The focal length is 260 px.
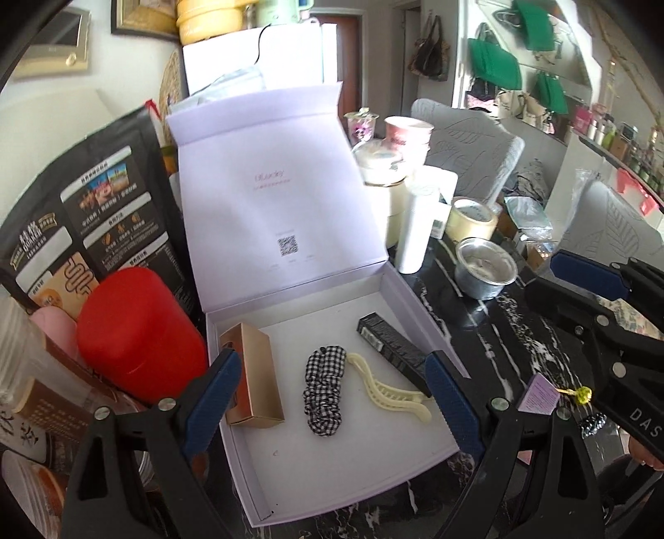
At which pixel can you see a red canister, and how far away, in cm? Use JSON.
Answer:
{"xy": [137, 331], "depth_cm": 13.8}

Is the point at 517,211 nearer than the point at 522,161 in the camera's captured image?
Yes

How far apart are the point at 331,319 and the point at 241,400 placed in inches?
5.98

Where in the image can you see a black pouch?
(86, 219)

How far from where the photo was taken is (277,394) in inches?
8.88

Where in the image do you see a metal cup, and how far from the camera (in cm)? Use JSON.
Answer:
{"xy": [485, 267], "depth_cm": 35.3}

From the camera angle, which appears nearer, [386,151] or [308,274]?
[308,274]

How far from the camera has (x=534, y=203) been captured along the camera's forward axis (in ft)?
4.283

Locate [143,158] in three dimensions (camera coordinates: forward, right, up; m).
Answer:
(0.176, -0.181, 0.119)

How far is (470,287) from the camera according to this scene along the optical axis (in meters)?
0.312

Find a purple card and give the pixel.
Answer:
(539, 395)

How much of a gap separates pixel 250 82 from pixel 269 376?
458 mm

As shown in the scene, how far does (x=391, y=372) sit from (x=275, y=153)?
0.291 meters

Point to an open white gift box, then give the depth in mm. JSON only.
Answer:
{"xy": [365, 452], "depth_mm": 204}

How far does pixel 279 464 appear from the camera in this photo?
19.5 centimetres

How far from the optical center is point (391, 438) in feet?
0.694

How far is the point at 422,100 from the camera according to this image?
62.7 cm

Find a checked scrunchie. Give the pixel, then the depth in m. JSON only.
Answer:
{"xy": [324, 392], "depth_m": 0.220}

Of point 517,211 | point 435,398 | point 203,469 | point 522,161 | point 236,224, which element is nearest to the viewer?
point 435,398

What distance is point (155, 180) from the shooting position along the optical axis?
0.636 ft

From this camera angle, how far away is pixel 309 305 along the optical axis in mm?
306

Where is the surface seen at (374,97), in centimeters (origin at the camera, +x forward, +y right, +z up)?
(269.0, 57.2, 241.7)

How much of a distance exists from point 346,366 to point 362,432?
7.6cm
